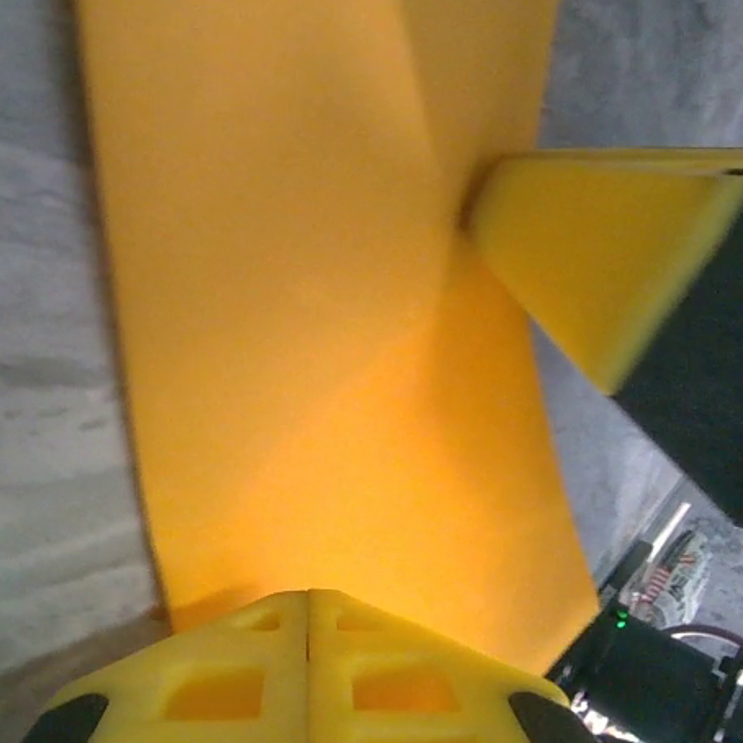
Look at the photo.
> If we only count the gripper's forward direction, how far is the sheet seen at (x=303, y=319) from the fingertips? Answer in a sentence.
Along the gripper's pointing direction, the sheet seen at (x=303, y=319) lies ahead of the fingertips by 1.8 centimeters.
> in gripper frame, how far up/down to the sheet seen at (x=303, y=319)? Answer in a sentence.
The gripper's vertical error to the sheet seen at (x=303, y=319), expressed in its own frame, is 4.1 centimeters up.
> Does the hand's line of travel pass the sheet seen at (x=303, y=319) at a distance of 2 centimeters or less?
Nope
